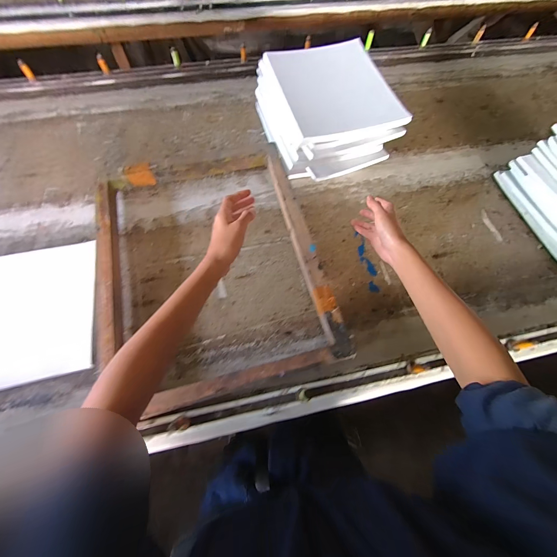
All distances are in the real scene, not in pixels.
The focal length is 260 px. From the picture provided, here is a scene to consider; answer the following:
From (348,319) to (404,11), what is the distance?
133.0cm

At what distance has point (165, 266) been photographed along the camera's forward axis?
0.536 metres

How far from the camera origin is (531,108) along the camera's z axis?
776 mm

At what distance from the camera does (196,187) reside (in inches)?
24.46

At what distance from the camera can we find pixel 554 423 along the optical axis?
0.230 m

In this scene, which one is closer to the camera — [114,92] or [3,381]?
[3,381]

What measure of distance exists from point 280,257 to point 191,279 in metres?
0.255

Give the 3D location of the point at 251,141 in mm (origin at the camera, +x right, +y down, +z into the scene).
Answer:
(-69, -354, 679)

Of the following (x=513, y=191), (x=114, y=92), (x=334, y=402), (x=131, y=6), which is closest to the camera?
(x=334, y=402)

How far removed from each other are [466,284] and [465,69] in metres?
0.777

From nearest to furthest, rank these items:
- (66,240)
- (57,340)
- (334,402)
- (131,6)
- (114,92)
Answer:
(334,402) < (57,340) < (66,240) < (114,92) < (131,6)

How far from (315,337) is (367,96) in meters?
0.484

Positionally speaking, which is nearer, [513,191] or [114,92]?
[513,191]

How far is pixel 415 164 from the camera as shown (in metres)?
0.672

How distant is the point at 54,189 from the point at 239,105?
0.507 m

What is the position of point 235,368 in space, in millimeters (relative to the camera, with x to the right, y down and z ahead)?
(-76, 160, 467)

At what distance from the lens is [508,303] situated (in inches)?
20.76

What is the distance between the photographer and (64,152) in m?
0.642

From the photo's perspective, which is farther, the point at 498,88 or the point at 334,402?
the point at 498,88

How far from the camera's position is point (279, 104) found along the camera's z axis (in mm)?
536

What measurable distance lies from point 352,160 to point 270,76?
0.805 ft

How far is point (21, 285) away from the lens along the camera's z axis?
504 mm

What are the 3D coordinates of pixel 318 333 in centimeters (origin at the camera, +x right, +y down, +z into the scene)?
(7.6, 10.4, 49.5)
